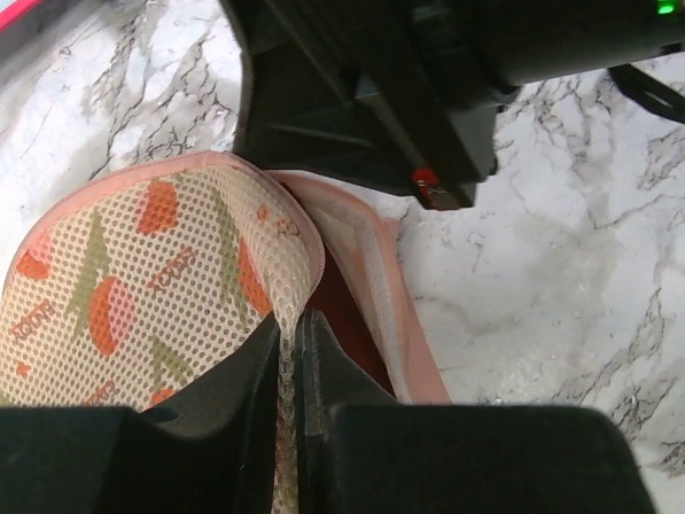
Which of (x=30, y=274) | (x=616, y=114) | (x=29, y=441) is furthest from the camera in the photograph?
(x=616, y=114)

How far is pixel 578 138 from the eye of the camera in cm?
26.3

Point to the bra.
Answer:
(344, 319)

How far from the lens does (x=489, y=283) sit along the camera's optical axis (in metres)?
0.24

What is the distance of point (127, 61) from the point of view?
0.28 m

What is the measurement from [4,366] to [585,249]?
0.26 metres

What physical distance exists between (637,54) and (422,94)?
3.8 centimetres

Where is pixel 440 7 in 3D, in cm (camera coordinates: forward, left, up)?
(8.7, -1.7, 4.3)

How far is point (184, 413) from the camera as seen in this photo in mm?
72

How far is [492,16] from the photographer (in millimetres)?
89

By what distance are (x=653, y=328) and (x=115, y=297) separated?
237 mm

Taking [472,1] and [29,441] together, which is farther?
[472,1]

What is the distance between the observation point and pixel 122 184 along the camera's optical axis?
188mm

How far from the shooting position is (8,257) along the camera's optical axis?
0.829ft

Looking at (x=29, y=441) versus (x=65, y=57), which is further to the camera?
(x=65, y=57)

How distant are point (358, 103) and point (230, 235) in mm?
83

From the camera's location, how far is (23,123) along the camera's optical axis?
0.27 metres

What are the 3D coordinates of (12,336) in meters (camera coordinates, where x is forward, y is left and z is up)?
(0.186, 0.129, -0.031)
